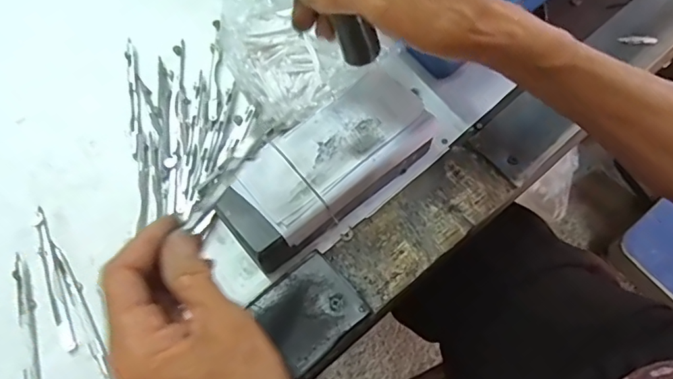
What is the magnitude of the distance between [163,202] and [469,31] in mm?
241

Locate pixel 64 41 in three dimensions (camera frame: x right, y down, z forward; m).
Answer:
(-0.231, -0.125, 0.453)

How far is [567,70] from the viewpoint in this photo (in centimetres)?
26.2

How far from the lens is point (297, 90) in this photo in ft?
1.303

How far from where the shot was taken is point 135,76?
42.1cm

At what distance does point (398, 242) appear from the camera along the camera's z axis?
359 mm

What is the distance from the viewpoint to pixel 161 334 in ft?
0.689

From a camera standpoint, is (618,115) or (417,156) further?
(417,156)

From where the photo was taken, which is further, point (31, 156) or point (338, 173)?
point (31, 156)

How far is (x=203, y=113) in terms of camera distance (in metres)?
0.403

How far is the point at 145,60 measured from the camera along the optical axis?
0.430 m

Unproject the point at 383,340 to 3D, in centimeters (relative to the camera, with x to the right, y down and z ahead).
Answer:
(9.1, 29.1, 97.2)

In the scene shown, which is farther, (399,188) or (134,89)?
(134,89)

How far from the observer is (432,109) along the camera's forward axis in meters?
0.404

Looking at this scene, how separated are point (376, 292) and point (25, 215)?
10.22 inches

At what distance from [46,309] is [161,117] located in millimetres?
158

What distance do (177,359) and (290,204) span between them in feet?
0.444

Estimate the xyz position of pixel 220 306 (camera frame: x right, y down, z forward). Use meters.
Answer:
(-0.051, 0.052, 0.225)

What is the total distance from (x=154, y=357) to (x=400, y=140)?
0.674 feet

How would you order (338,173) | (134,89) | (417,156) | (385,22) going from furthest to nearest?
(134,89)
(417,156)
(338,173)
(385,22)

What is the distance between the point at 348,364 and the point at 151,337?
2.664ft

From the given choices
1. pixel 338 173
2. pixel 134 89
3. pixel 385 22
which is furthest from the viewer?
pixel 134 89

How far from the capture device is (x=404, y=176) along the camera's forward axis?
0.379m
